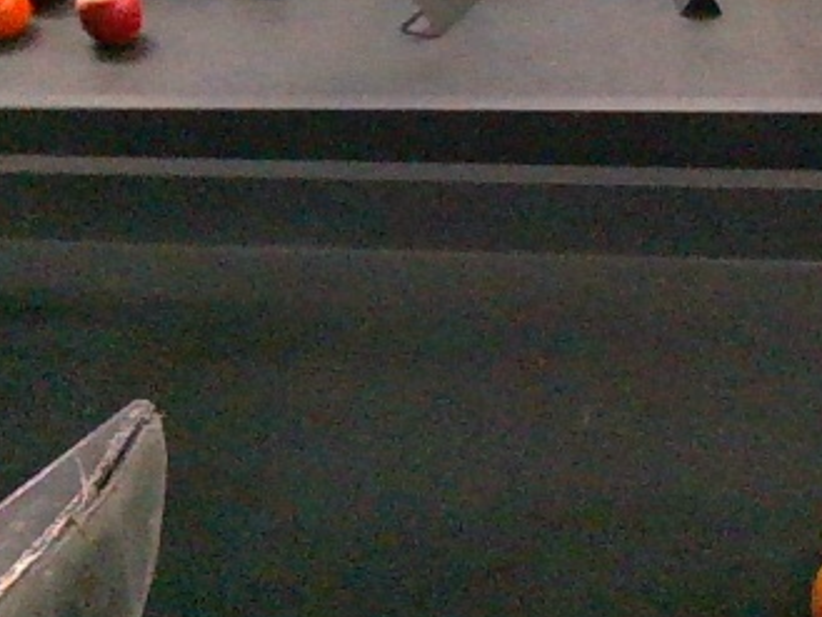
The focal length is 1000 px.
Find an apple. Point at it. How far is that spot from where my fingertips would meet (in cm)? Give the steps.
Where the fingertips would meet: pixel (568, 445), depth ≈ 10.0 cm
Apple: pixel (108, 8), depth ≈ 115.4 cm
Forward = object depth − fingertip depth = 115.4 − 10.0 = 105.4 cm
Right of the fingertips ≈ -45.2 cm
Down from the fingertips ≈ -27.1 cm
Straight-line distance = √(forward² + right² + down²) = √(105.4² + (-45.2)² + (-27.1)²) = 117.8 cm
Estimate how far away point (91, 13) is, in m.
1.156
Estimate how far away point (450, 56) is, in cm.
110.5
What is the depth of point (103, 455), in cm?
8.6
